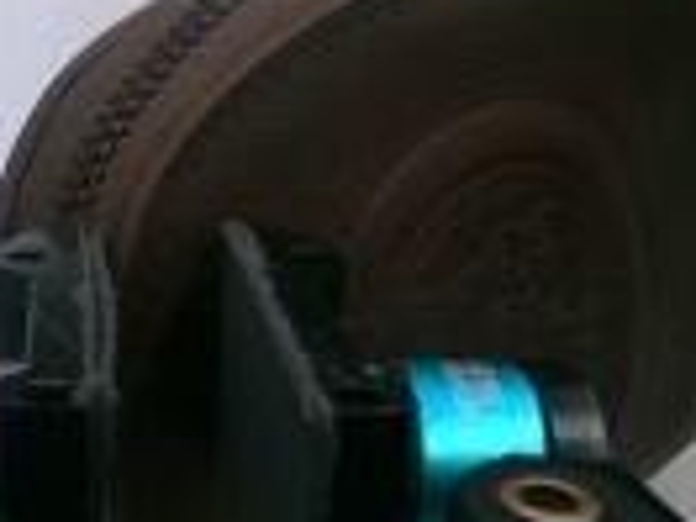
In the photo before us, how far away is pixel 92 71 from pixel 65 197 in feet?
0.061

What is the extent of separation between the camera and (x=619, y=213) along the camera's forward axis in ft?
0.475

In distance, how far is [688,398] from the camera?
0.175 m

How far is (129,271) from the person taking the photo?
0.095 m

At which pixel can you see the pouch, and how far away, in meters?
(471, 155), 0.122 meters

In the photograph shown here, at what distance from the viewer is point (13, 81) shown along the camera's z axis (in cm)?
21.8

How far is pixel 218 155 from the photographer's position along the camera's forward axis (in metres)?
0.099

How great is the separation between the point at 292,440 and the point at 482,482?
0.013 metres

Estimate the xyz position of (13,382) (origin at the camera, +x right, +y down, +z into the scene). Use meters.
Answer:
(-0.023, 0.008, 0.077)

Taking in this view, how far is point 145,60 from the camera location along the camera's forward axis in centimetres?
10.8

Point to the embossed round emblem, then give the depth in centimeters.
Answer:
(493, 245), 12.9 centimeters

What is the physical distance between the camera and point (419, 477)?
81 millimetres

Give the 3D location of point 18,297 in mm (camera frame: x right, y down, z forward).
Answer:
(-26, 3, 88)

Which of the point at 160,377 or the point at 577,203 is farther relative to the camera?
the point at 577,203

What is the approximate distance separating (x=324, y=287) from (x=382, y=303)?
2.6 cm

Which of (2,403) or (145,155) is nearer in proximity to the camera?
(2,403)

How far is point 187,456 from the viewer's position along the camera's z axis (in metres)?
0.103

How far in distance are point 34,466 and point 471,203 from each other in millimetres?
63
